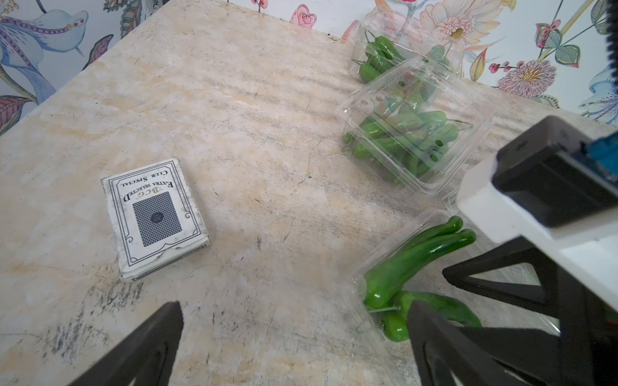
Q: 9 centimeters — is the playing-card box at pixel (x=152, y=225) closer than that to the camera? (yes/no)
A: no
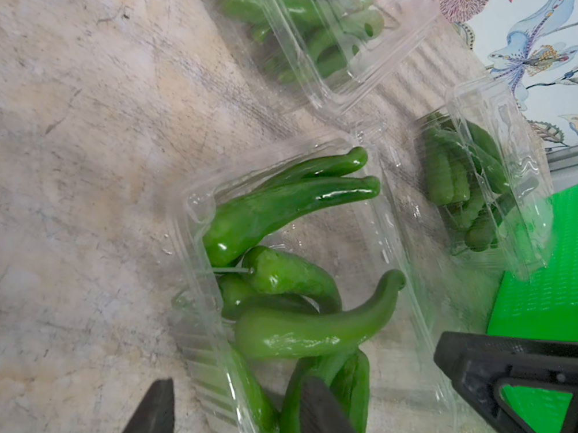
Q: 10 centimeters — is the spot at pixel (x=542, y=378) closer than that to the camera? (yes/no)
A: no
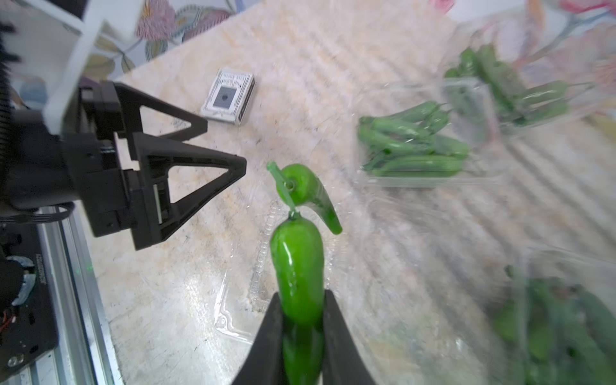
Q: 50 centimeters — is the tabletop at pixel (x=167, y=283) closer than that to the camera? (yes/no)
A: yes
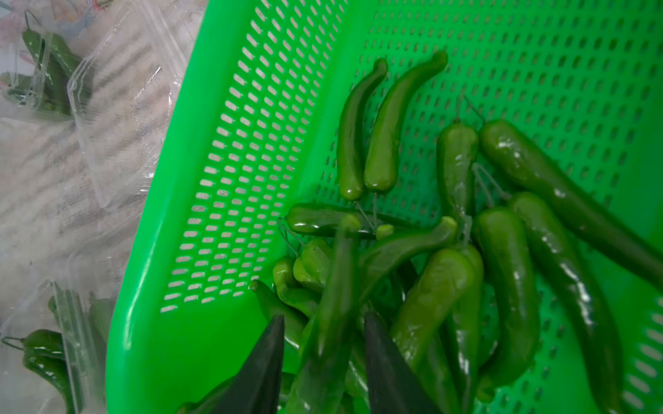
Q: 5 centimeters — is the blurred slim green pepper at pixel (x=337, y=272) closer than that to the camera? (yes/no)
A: no
